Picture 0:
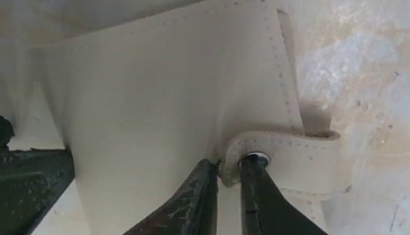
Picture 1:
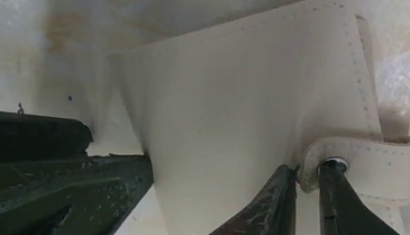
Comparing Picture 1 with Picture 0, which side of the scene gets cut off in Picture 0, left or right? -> Left.
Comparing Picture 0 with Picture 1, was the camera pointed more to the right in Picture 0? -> Yes.
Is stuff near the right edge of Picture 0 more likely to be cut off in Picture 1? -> Yes.
